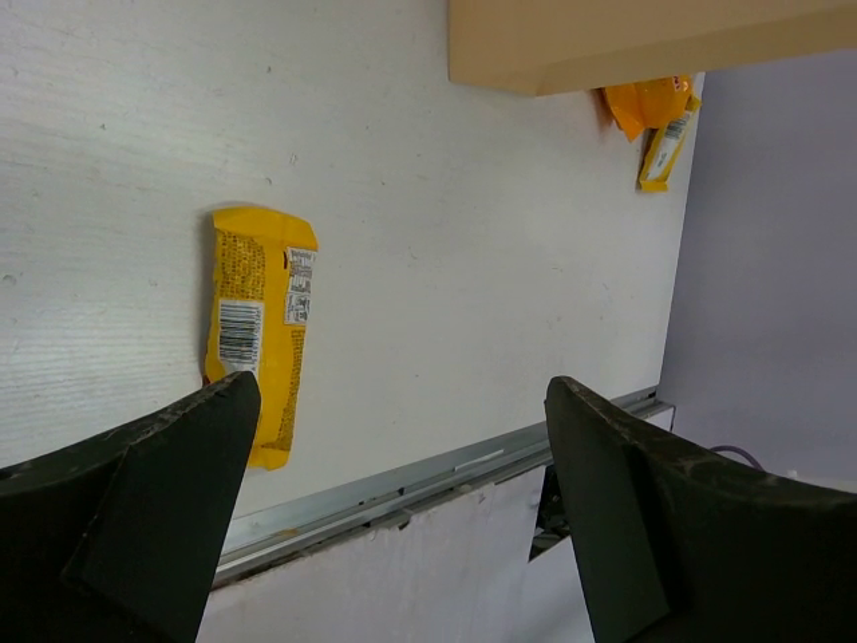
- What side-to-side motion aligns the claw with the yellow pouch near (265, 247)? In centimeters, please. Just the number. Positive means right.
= -7.2
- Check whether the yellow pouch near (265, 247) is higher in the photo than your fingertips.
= yes
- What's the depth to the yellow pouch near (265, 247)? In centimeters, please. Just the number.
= 26.3
